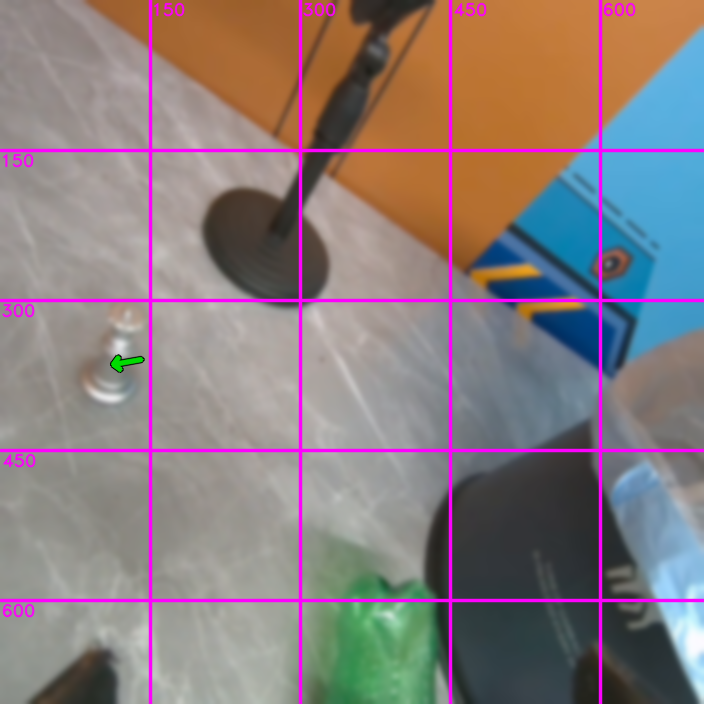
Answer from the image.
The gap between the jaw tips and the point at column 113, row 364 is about 228 mm.
